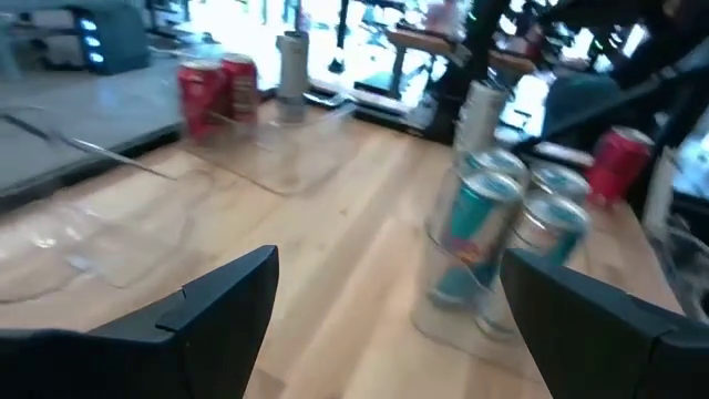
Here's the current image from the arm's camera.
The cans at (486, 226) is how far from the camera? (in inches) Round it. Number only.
12
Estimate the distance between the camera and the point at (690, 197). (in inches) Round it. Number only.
25
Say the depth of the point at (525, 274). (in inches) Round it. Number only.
4
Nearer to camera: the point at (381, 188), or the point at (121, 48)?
point at (381, 188)
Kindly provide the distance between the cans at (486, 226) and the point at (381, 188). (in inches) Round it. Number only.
11
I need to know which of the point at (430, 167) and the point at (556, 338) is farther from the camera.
point at (430, 167)
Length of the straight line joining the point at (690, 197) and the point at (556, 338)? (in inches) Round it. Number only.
30
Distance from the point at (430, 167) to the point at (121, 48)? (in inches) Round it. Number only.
134
